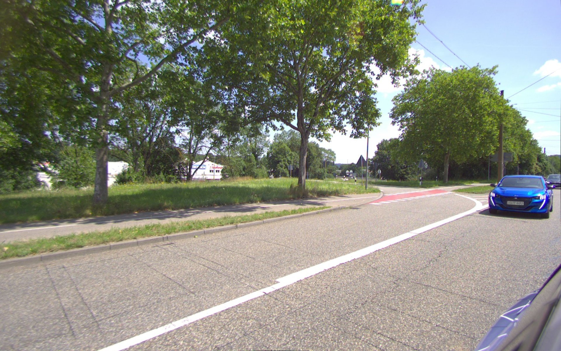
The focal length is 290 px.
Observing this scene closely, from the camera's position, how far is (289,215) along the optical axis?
9313 millimetres

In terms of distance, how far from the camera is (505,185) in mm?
11228

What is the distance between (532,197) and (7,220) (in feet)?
52.3

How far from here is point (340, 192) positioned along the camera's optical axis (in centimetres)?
1831

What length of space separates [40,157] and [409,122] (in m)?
40.7

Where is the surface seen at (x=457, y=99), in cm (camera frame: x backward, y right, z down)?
(-2998, 1869, -720)

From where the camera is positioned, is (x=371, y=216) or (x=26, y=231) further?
(x=371, y=216)

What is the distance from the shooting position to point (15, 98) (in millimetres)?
13729

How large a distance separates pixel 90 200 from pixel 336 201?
10.2 m

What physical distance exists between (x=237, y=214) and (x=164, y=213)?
2420 millimetres

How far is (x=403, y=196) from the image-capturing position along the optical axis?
18224 millimetres

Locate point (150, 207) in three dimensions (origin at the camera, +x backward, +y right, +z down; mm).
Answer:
(-10129, -4401, 1174)

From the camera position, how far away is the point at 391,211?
11.1m

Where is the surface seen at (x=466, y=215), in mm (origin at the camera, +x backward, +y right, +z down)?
(-10046, 6583, 1450)

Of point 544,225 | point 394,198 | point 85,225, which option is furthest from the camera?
point 394,198

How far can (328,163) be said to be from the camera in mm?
39463

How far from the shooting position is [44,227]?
6.95m

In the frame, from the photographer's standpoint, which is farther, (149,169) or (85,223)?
(149,169)

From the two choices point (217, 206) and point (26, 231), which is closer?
point (26, 231)

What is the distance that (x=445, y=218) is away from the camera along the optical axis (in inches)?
372

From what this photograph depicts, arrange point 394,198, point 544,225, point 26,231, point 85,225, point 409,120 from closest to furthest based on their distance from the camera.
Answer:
point 26,231
point 85,225
point 544,225
point 394,198
point 409,120

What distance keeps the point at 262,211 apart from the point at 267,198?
3975mm

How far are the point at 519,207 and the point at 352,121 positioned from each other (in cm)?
1170
